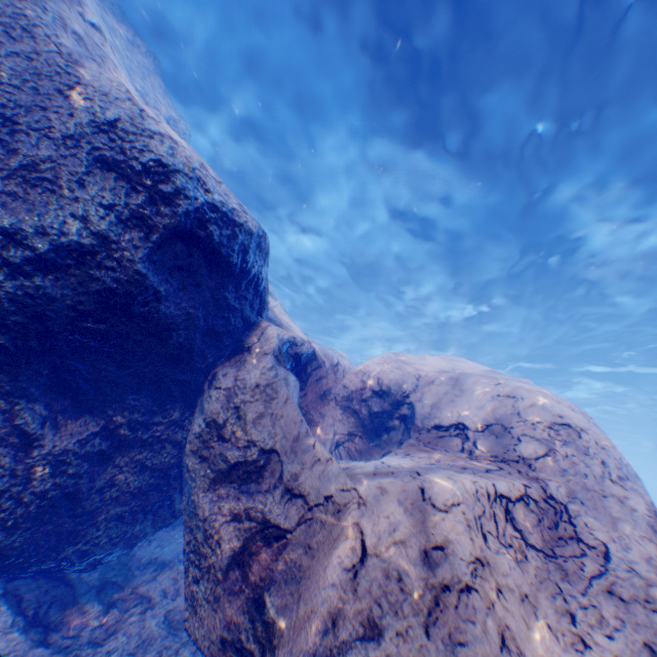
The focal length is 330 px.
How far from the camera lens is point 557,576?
10.3 ft

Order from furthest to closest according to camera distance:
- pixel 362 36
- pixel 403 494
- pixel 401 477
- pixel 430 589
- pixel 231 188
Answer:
pixel 231 188 → pixel 362 36 → pixel 401 477 → pixel 403 494 → pixel 430 589

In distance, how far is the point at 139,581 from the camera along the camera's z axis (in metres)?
5.14

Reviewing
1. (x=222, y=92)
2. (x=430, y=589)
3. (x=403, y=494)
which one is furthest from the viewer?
(x=222, y=92)

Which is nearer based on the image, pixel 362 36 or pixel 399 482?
pixel 399 482

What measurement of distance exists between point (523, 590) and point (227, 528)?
2980mm

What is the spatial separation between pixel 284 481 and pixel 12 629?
362cm

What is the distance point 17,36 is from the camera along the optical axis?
11.2 feet

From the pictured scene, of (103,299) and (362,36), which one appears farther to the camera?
(362,36)

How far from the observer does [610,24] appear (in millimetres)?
6293

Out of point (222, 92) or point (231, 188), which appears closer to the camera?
point (222, 92)

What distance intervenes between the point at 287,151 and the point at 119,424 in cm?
966

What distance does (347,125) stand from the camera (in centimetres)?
942

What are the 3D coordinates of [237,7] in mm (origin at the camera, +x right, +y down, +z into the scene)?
(-2062, -7282, 7457)

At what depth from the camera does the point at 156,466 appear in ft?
14.9

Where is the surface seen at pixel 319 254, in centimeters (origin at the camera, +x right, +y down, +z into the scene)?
(-42, -355, 1567)

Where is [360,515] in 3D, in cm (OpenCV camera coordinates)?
(33, 193, 338)

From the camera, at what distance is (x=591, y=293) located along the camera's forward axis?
44.7ft

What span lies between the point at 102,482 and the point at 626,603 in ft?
18.4

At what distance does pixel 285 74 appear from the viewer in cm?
853

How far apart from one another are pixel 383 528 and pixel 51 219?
14.4ft

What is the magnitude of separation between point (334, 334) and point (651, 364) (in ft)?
61.2

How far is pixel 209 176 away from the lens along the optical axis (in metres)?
4.06
